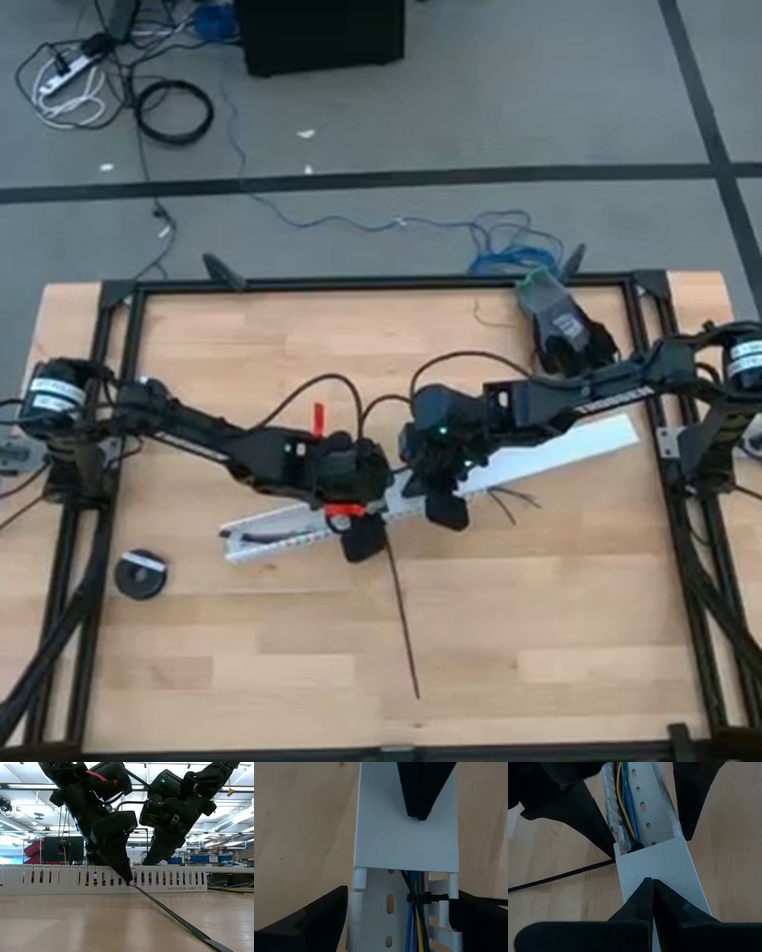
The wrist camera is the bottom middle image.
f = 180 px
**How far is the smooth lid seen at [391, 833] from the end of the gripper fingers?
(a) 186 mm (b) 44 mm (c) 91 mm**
b

